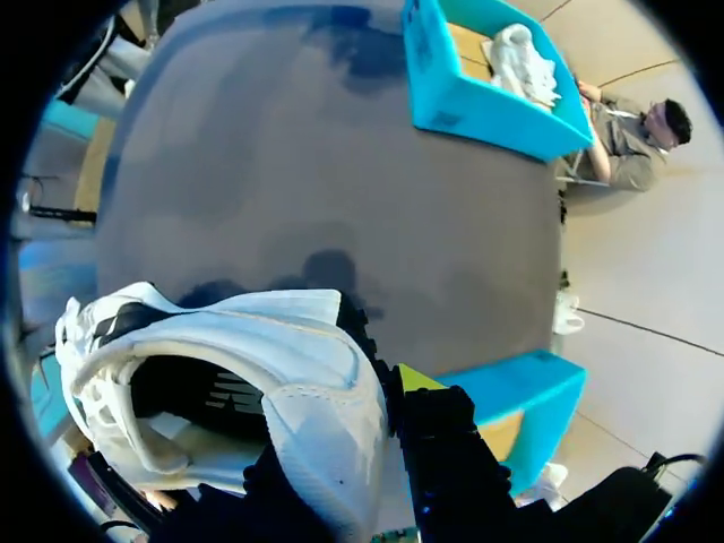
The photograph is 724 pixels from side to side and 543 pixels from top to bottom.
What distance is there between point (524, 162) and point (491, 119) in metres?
0.159

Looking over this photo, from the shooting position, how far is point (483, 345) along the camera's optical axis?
382 mm

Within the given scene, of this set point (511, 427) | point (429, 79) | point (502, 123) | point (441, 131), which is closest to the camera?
point (429, 79)

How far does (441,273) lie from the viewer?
34.7cm

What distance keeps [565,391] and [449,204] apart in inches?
16.95

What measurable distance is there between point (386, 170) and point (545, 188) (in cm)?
33.9

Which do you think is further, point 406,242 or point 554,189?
point 554,189

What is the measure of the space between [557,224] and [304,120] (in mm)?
510

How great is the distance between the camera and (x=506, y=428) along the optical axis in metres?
0.430

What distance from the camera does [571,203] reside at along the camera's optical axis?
1129mm

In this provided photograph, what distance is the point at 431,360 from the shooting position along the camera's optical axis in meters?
0.363

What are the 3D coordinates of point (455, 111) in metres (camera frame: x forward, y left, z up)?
(0.250, -0.103, 0.223)

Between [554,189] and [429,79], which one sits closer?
[429,79]

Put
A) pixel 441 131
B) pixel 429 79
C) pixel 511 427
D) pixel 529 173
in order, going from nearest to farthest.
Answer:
1. pixel 429 79
2. pixel 441 131
3. pixel 529 173
4. pixel 511 427

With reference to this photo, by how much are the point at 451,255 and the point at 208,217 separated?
1.198ft

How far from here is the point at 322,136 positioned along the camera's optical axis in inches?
11.35

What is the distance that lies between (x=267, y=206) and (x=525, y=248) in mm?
431

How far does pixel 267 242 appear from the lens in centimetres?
29.3

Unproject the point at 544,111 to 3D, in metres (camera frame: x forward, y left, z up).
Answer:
(0.201, -0.224, 0.225)

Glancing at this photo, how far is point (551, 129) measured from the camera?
234 mm

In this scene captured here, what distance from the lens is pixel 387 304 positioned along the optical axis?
13.25 inches

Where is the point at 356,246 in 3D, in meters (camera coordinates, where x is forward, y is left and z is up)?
(0.317, 0.028, 0.043)

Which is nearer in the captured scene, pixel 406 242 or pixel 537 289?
pixel 406 242
